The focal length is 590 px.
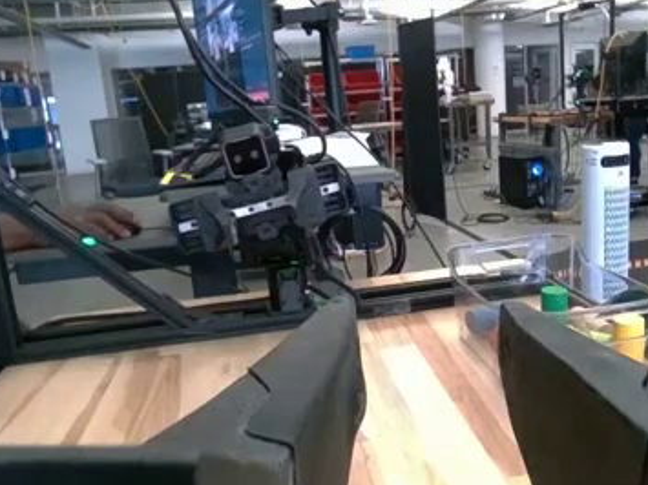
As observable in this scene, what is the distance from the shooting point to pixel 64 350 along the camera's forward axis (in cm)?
78.0

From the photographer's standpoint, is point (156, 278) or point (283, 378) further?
point (156, 278)

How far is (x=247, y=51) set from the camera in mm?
1106

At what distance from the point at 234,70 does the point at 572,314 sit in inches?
34.14

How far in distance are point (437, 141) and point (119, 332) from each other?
374.7cm

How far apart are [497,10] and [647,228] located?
7.958 ft

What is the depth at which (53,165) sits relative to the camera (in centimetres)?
465.6

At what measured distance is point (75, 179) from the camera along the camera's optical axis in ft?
15.795

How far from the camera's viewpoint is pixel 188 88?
491.7cm

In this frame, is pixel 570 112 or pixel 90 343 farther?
pixel 570 112

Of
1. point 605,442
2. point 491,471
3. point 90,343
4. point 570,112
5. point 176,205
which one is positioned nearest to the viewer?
point 605,442

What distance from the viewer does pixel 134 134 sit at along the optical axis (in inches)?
190.82

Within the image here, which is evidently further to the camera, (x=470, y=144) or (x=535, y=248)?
(x=470, y=144)

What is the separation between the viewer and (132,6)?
478.4 centimetres

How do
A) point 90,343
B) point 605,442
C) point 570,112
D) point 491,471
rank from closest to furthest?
point 605,442 < point 491,471 < point 90,343 < point 570,112

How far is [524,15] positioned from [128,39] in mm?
3303

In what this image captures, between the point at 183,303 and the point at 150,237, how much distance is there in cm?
28.8

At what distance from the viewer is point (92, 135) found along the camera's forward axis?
15.865 feet

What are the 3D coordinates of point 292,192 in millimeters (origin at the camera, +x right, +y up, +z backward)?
(-29, 51, -599)

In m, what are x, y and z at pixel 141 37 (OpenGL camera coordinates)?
(-1.437, 1.632, -4.786)

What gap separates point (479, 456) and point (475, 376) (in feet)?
0.479

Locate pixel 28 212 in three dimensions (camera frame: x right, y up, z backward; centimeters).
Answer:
(-34.6, 3.6, -72.9)

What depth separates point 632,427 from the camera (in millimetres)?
60
